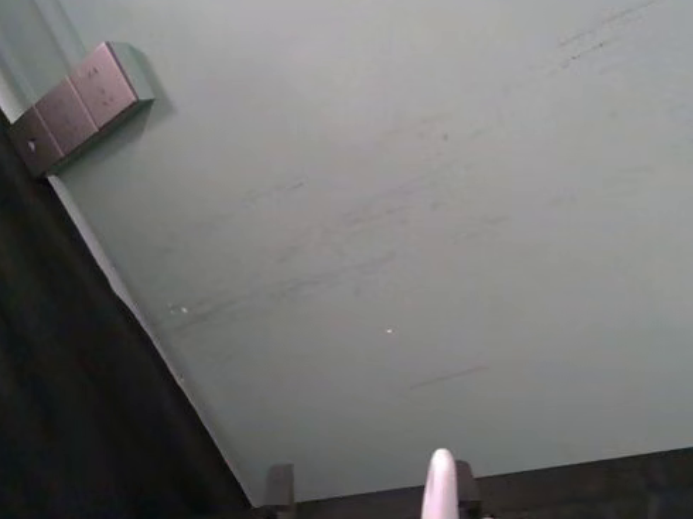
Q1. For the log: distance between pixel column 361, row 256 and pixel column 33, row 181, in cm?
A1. 55.0

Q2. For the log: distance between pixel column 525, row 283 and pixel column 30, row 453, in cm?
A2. 77.1

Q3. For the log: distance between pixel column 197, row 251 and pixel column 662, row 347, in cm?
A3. 64.9

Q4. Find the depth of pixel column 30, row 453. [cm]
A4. 82.9

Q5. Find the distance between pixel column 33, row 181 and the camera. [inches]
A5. 34.7

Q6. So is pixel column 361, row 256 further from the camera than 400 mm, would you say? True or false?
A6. True.

